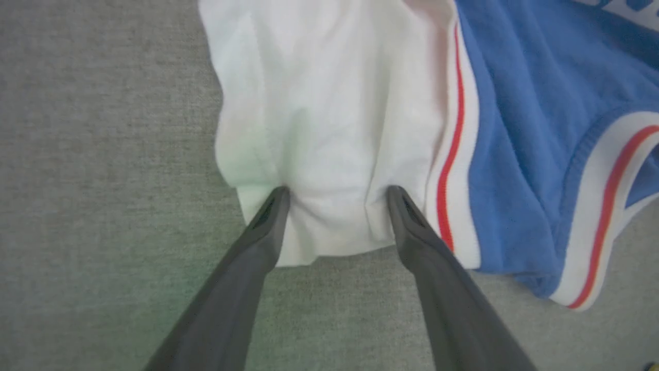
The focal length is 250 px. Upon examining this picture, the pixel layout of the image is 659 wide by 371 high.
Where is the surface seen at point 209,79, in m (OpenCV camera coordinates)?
(-0.043, -0.035, 0.089)

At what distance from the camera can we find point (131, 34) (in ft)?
0.266

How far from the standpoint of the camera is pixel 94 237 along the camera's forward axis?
8.0 centimetres

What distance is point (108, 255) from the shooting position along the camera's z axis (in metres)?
0.081

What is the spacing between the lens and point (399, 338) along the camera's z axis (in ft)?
0.330

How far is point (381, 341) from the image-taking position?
9.9cm

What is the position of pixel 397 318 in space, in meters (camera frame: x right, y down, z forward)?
(0.028, 0.058, 0.100)

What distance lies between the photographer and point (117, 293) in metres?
0.082

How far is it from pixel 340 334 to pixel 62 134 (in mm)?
120

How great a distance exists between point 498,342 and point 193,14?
0.422 feet

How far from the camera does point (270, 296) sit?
92mm

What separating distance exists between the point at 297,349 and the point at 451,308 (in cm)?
6.4

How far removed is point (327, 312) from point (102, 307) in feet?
0.259

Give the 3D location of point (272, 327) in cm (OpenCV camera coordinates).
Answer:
(-2.1, 5.7, 9.2)

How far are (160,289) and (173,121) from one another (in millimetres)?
58

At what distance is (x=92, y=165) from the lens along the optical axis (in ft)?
0.260

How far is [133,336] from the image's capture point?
8.4 cm

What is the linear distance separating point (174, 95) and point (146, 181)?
1.19 inches
